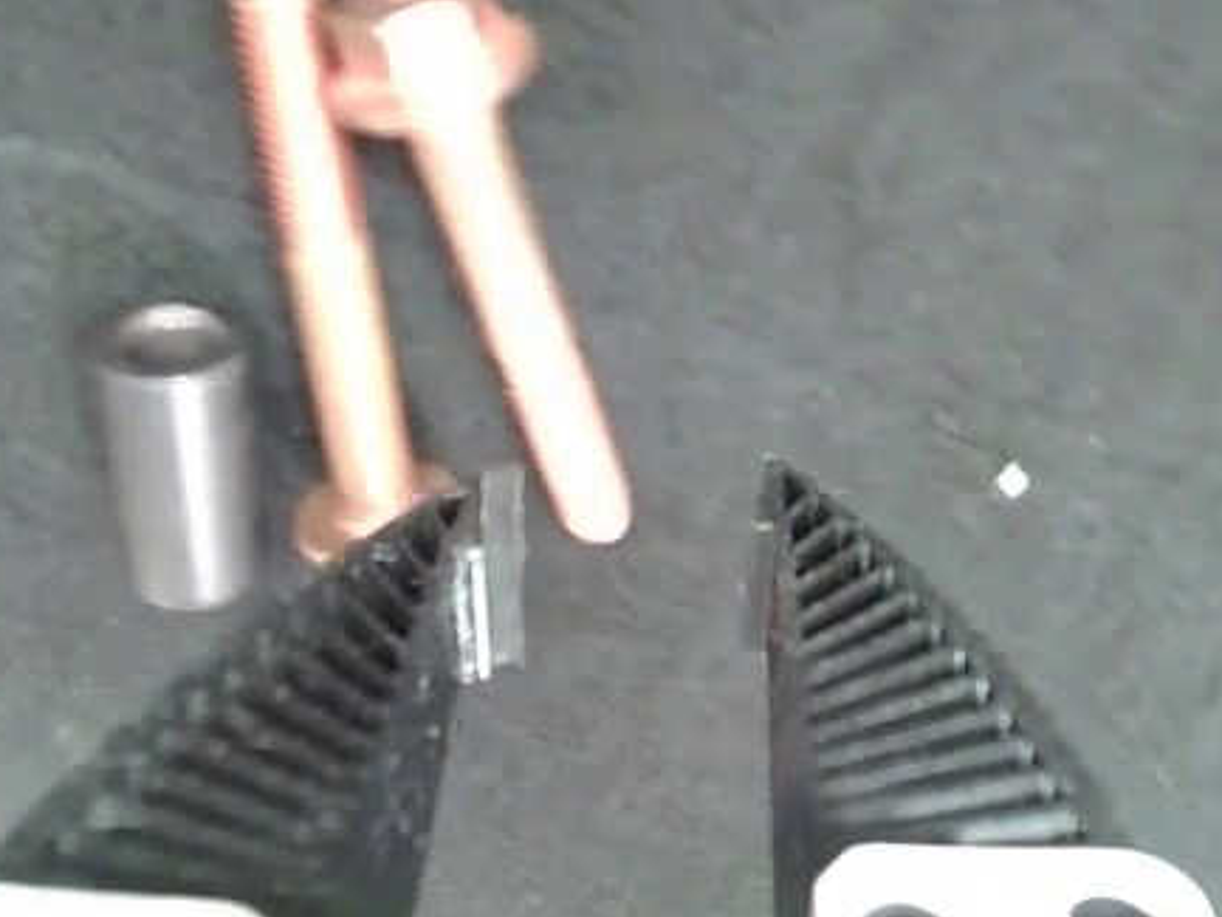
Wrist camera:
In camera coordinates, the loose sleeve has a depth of 15.4 centimetres.
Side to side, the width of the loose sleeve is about 1.8 centimetres.
